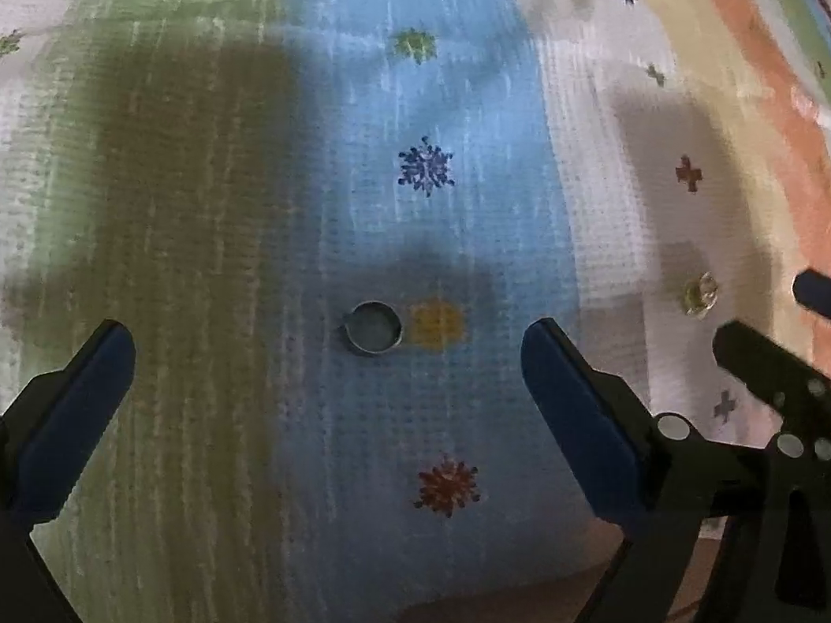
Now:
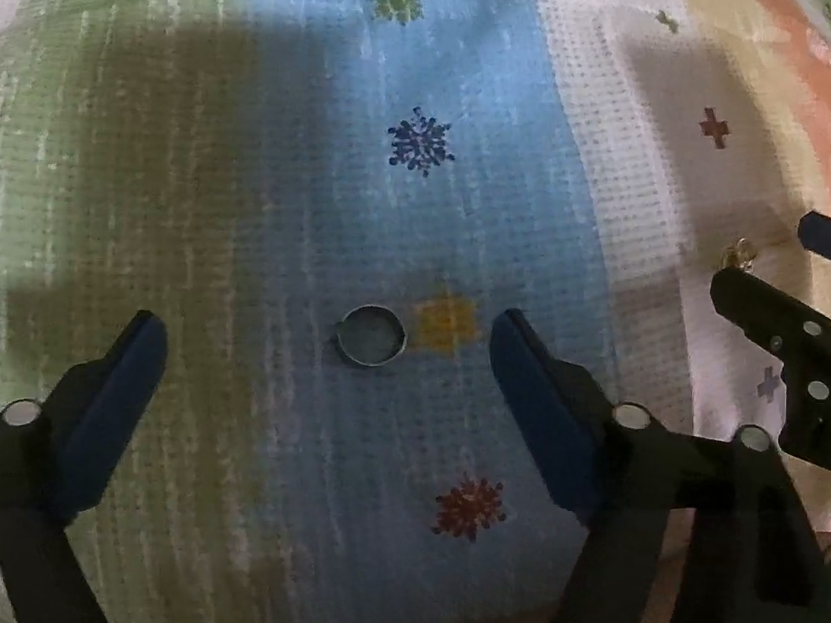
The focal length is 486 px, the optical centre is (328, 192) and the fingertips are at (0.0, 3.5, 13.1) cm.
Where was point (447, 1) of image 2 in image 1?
[459, 44]
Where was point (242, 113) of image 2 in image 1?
[274, 127]
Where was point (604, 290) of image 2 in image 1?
[575, 307]
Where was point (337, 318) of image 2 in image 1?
[345, 311]
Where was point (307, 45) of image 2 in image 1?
[334, 72]
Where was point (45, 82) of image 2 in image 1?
[98, 81]
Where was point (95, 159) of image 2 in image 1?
[140, 155]
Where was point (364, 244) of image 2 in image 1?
[371, 251]
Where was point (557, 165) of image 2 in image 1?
[542, 196]
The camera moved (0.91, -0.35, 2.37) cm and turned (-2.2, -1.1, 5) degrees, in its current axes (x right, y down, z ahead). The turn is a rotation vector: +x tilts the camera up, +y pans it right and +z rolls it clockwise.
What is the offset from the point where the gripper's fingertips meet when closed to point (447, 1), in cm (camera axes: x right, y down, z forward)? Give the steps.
In image 1: (459, 44)
Lens distortion: too large to triangulate
Depth by eye ~ 17.6 cm
Right of the camera ~ 4.7 cm
Down from the camera ~ -7.5 cm
From the fingertips = (right, down, depth) - fingertips = (4.7, -7.5, 17.6) - (0.0, 3.5, 13.1) = (4.7, -11.0, 4.5) cm
Between the fingers? no
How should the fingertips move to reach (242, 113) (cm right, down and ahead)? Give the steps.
In image 1: (274, 127)
Lens distortion: small
Without the rotation = (274, 127) rotated by (2.2, 1.1, -5) degrees = (277, 113)
Parallax in x = 277 - 242 = 35 px
Pixels from centre = 277 - 328 = -51 px
Depth = (focal length * move right - pixels from centre * move ahead) / parallax = (486 * 0.91 - (-51) * 2.37) / 35 = (442.26 - (-120.87)) / 35 = 563.13 / 35 = 16.1 cm
Right of the camera = (x - centre x) * depth / focal length = (242 - 328) * 16.1 / 486 = -2.8 cm
Down from the camera = (y - centre y) * depth / focal length = (113 - 192) * 16.1 / 486 = -2.6 cm
From the fingertips = (right, down, depth) - fingertips = (-2.8, -2.6, 16.1) - (0.0, 3.5, 13.1) = (-2.8, -6.1, 3.0) cm
Between the fingers? no
